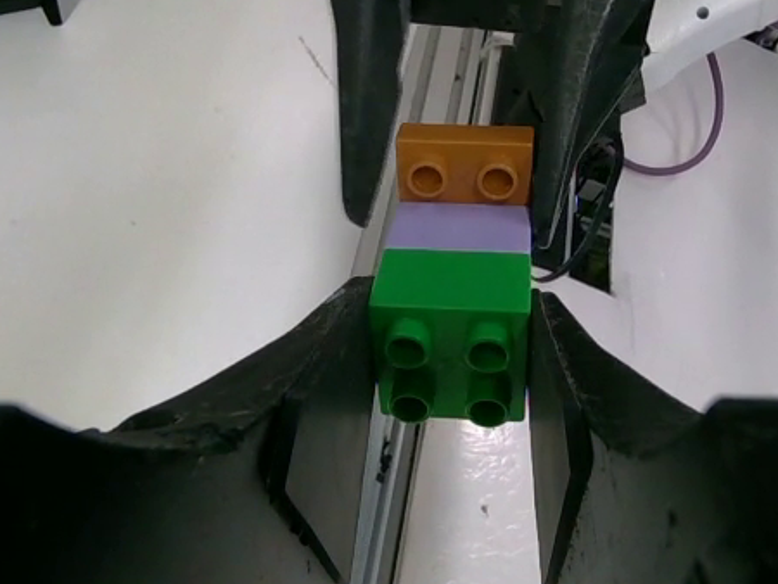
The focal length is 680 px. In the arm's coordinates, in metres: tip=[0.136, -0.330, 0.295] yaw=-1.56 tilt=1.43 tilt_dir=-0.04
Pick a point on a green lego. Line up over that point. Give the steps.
Green lego: at (450, 310)
Where the gripper would land: (451, 301)
Offset right in the picture ≈ -0.005 m
Offset up in the picture ≈ -0.009 m
Picture right, in the arm's axes = (cos(yaw), sin(yaw)) = (cos(-1.56), sin(-1.56)) = (0.011, -1.000)
Picture up, in the arm's axes = (-sin(yaw), cos(yaw)) = (1.000, 0.011)
Move = offset right · picture right + offset up · picture up = -0.005 · (0.011, -1.000) + (-0.009) · (1.000, 0.011) = (-0.009, 0.005) m
Target = tip + move = (0.136, -0.330) + (-0.009, 0.005) = (0.127, -0.325) m
Length of the move = √((-0.009)² + 0.005²) = 0.010 m
Lined up already (within 0.02 m)? 0.010 < 0.02, so yes
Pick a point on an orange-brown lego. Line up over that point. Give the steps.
Orange-brown lego: at (450, 163)
Where the gripper would land: (451, 301)
Offset right in the picture ≈ -0.004 m
Offset up in the picture ≈ 0.031 m
Picture right, in the arm's axes = (cos(yaw), sin(yaw)) = (cos(-1.56), sin(-1.56)) = (0.011, -1.000)
Picture up, in the arm's axes = (-sin(yaw), cos(yaw)) = (1.000, 0.011)
Move = offset right · picture right + offset up · picture up = -0.004 · (0.011, -1.000) + 0.031 · (1.000, 0.011) = (0.031, 0.004) m
Target = tip + move = (0.136, -0.330) + (0.031, 0.004) = (0.167, -0.326) m
Length of the move = √(0.031² + 0.004²) = 0.031 m
Lined up already (within 0.02 m)? 0.031 ≥ 0.02, so no
